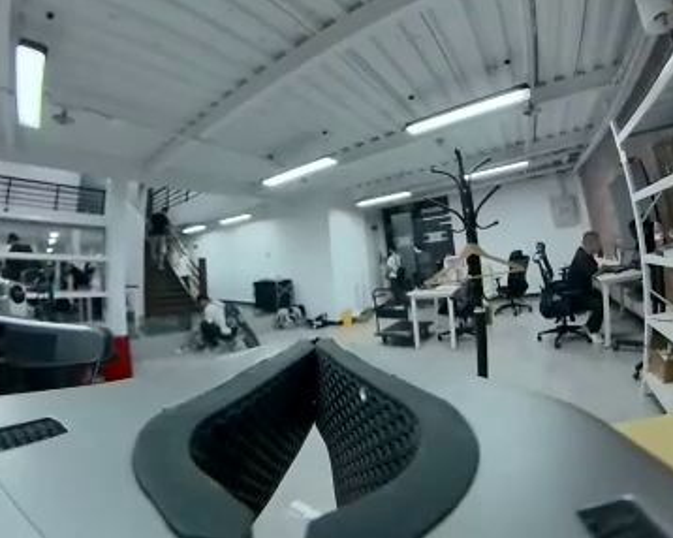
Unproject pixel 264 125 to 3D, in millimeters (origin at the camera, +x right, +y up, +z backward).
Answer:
(-842, 1662, -2946)

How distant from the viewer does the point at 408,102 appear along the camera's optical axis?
2.73 meters

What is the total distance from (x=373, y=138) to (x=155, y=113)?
110.69 inches

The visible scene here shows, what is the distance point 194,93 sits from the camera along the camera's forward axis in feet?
7.05

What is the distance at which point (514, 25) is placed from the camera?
5.000ft

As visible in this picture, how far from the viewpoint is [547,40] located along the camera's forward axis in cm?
166.4

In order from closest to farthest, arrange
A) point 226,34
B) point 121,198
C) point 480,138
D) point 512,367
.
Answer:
point 226,34, point 512,367, point 121,198, point 480,138

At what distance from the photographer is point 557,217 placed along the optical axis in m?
4.94

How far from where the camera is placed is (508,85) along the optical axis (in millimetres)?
2402

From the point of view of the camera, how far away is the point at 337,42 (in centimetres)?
150.2

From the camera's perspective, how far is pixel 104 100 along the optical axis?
6.370ft

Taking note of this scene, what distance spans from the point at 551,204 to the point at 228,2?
6295 millimetres

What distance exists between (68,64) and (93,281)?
2.58m

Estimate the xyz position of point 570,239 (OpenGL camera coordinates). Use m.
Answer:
(4.673, 0.357, -4.876)

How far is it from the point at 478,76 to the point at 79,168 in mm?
5155

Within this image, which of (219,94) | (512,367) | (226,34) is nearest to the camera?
(226,34)

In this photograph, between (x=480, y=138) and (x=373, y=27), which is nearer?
(x=373, y=27)

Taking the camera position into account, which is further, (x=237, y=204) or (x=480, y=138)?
(x=237, y=204)

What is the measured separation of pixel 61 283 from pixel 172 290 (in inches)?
103.03

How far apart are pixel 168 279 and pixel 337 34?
558.8 cm

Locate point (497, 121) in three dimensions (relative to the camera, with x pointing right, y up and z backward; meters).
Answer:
(2.263, 1.909, -3.293)

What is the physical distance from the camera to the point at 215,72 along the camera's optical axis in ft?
6.24

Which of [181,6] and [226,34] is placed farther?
[226,34]
